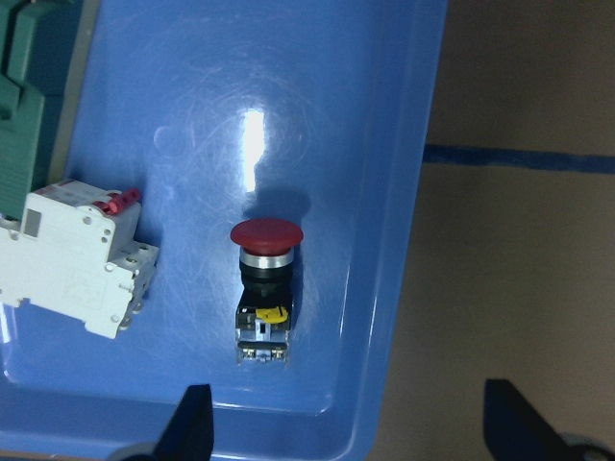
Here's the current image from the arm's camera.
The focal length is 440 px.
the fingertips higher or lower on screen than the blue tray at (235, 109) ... lower
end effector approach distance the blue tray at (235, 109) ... 5.4 cm
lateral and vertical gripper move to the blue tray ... 4.6 cm to the left; 10.8 cm up
